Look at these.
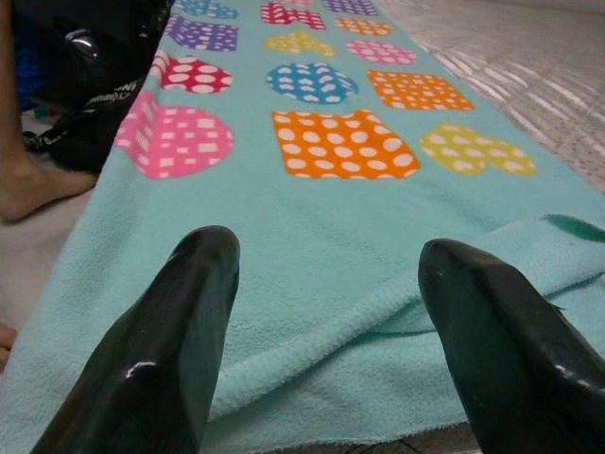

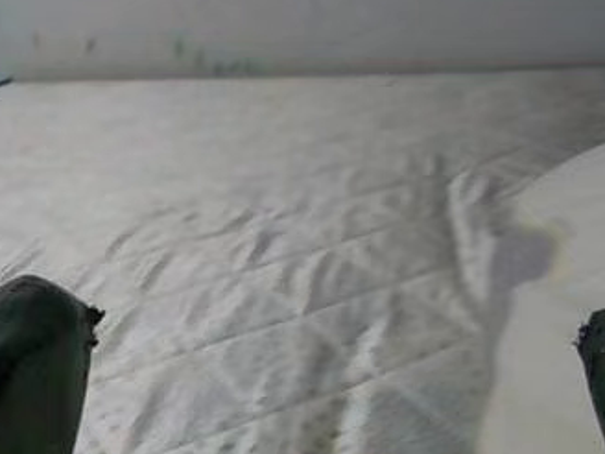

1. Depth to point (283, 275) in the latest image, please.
662 millimeters.
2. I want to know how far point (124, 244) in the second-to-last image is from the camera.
259 millimeters.
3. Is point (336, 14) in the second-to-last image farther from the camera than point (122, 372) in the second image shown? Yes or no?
Yes.
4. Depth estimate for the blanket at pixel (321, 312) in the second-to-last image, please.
235 millimeters.
